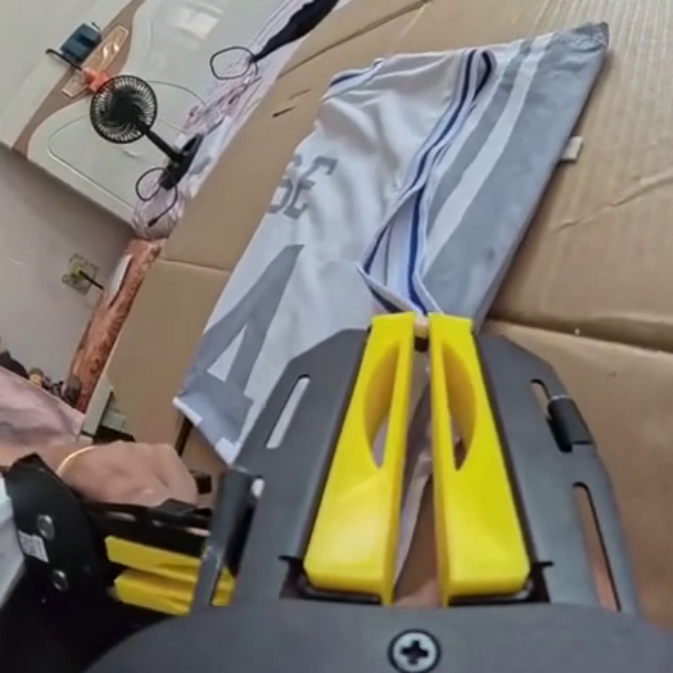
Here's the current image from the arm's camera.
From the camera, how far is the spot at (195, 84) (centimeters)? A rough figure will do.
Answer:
about 175 centimeters
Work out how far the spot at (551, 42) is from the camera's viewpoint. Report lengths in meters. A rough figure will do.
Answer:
about 0.34 meters
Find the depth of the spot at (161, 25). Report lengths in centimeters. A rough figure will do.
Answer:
about 163 centimeters
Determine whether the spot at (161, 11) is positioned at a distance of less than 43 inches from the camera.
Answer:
no
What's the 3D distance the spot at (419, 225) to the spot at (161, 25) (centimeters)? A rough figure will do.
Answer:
about 206 centimeters
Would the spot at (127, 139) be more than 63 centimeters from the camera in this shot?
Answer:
yes
